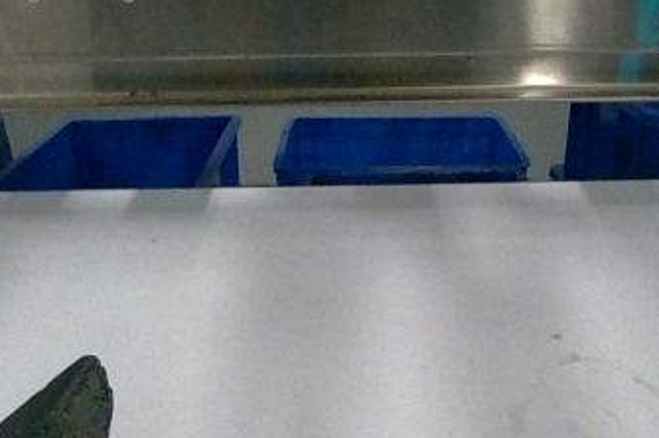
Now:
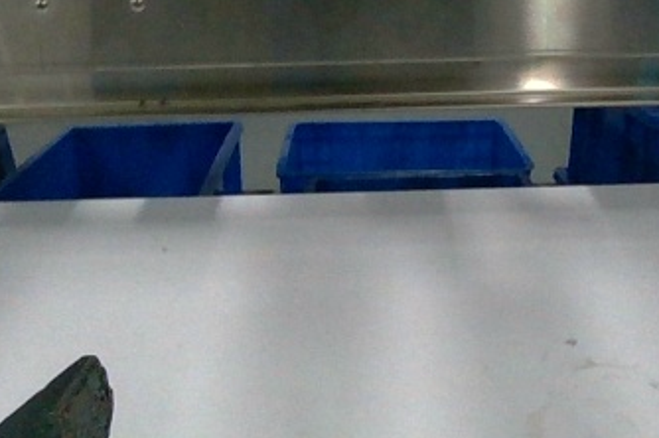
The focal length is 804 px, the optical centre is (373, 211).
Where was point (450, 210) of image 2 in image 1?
[441, 204]
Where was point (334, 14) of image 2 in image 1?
[327, 8]
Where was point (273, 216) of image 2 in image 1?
[266, 208]
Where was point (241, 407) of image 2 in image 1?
[228, 398]
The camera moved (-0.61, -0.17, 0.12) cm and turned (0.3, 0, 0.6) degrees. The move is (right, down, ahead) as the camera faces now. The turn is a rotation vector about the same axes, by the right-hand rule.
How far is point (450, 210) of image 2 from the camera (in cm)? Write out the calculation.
In image 1: (441, 204)
Lens distortion: small
Corrected for the turn = (441, 204) rotated by (-0.3, 0, -0.6) degrees = (441, 207)
Shift in x = 441 - 450 = -9 px, too small to triangulate
Depth by eye ≈ 56.4 cm
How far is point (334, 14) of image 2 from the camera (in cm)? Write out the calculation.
In image 1: (327, 8)
Lens distortion: small
Corrected for the turn = (327, 8) rotated by (-0.3, 0, -0.6) degrees = (325, 13)
Shift in x = 325 - 334 = -9 px, too small to triangulate
Depth by eye ≈ 48.3 cm
